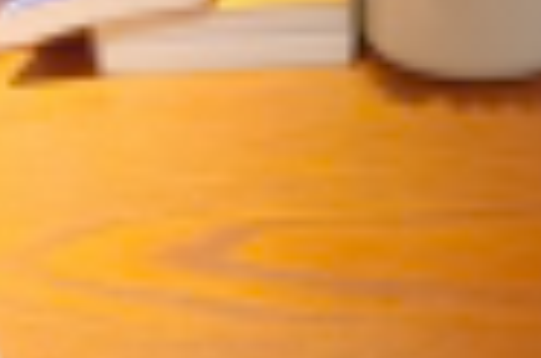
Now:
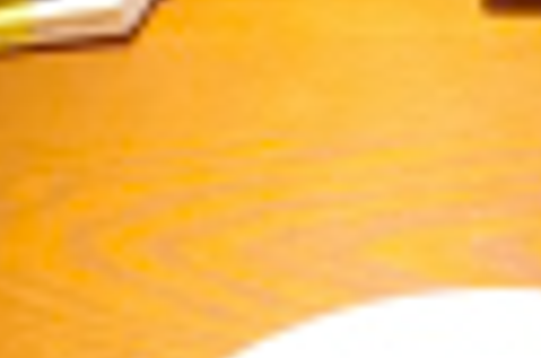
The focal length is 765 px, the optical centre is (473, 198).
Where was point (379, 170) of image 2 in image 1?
out of view
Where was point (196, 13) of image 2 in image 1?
out of view
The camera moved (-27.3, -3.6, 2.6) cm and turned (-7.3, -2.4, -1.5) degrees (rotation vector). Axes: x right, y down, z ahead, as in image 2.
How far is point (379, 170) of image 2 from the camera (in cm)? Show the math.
Match in image 1: out of view, so can't triangulate
Depth by eye ≈ 30.1 cm
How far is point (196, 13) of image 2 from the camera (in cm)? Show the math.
Match in image 1: out of view, so can't triangulate
Depth by eye ≈ 39.1 cm
